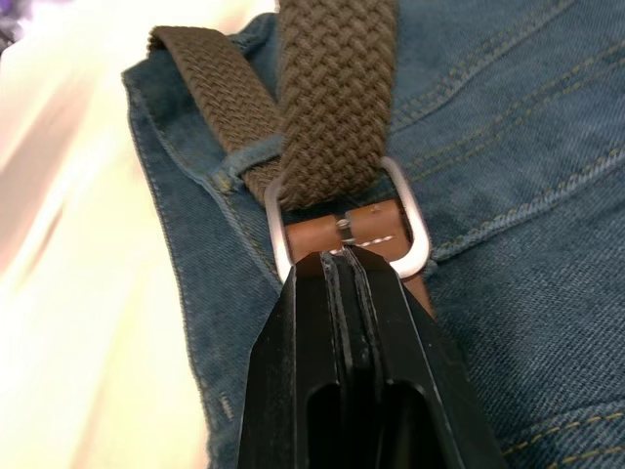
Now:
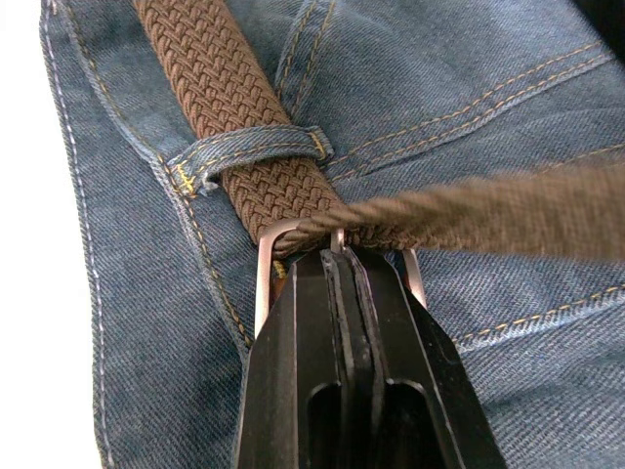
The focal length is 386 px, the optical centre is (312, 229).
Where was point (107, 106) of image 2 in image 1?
[176, 159]
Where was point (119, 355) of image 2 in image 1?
[201, 316]
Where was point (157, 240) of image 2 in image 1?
[219, 236]
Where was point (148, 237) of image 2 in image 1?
[213, 236]
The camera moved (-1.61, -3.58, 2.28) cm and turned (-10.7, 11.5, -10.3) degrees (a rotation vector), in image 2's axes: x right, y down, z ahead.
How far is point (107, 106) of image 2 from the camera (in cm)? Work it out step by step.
Same point in image 1: (176, 159)
Lens distortion: small
Corrected for the turn = (176, 159) rotated by (10.7, -11.5, 10.3) degrees = (94, 34)
Disparity in y = 34 - 106 = -72 px
Pixels from centre = 34 - 229 = -195 px
Depth = (focal length * move down - pixels from centre * move ahead) / disparity = (386 * (-3.58) - (-195) * 2.28) / (-72) = (-1381.88 - (-444.6)) / (-72) = -937.28 / (-72) = 13.0 cm
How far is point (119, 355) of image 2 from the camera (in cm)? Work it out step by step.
Same point in image 1: (201, 316)
Lens distortion: small
Corrected for the turn = (201, 316) rotated by (10.7, -11.5, 10.3) degrees = (106, 217)
Disparity in y = 217 - 355 = -138 px
Pixels from centre = 217 - 229 = -12 px
Depth = (focal length * move down - pixels from centre * move ahead) / disparity = (386 * (-3.58) - (-12) * 2.28) / (-138) = (-1381.88 - (-27.36)) / (-138) = -1354.52 / (-138) = 9.8 cm
